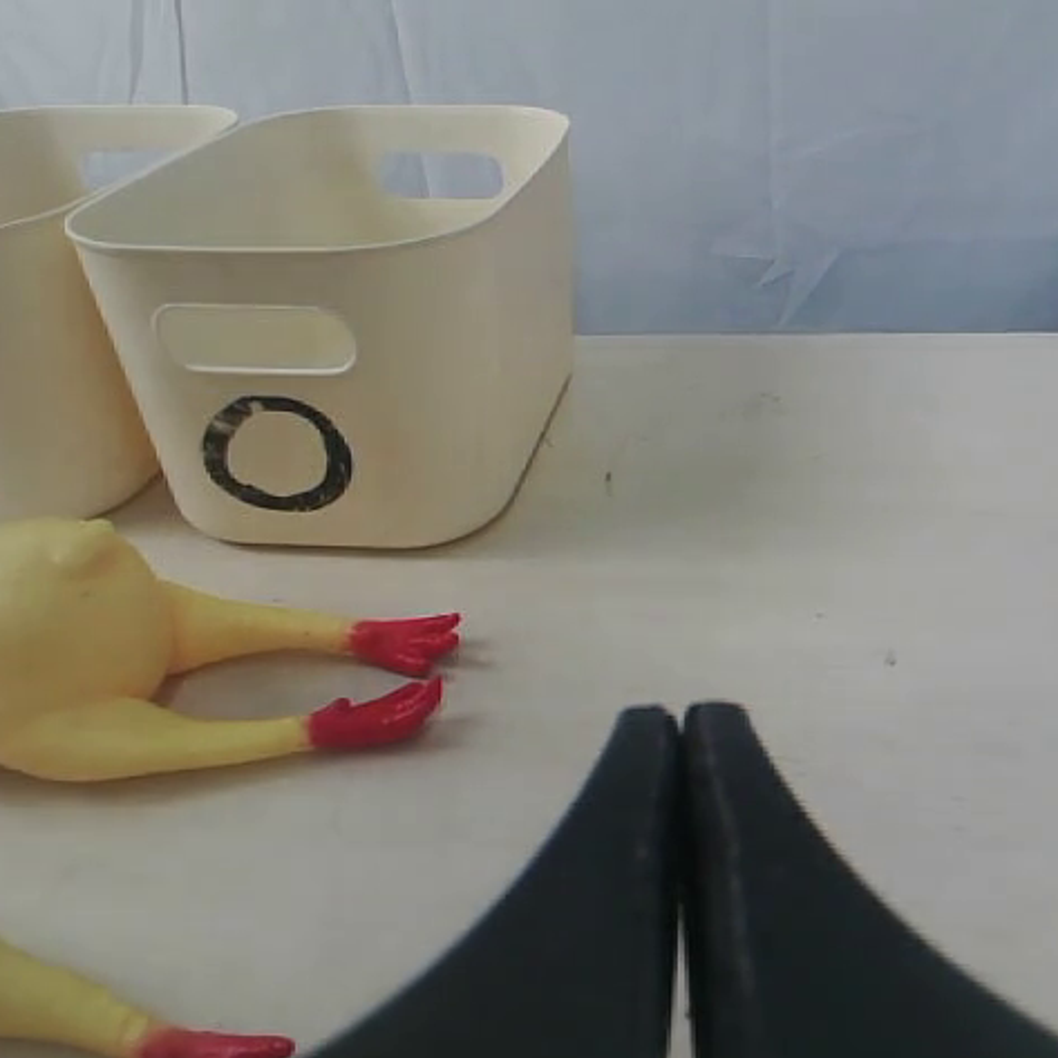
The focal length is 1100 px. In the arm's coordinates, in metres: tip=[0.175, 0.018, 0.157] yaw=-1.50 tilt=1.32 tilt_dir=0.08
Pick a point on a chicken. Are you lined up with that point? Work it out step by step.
Chicken: pixel (65, 598)
Where the gripper would land if it went straight down: below the picture
Error right in the picture ≈ -0.201 m
Error up in the picture ≈ 0.197 m
Picture right, in the arm's axes = (cos(yaw), sin(yaw)) = (cos(-1.50), sin(-1.50)) = (0.071, -0.997)
Picture up, in the arm's axes = (-sin(yaw), cos(yaw)) = (0.997, 0.071)
Move = error right × picture right + error up × picture up = -0.201 × (0.071, -0.997) + 0.197 × (0.997, 0.071) = (0.182, 0.214) m
New position = tip + move = (0.175, 0.018) + (0.182, 0.214) = (0.357, 0.232) m
Distance to move = √(0.182² + 0.214²) = 0.281 m
Lined up (within 0.02 m)? 0.281 ≥ 0.02, so no
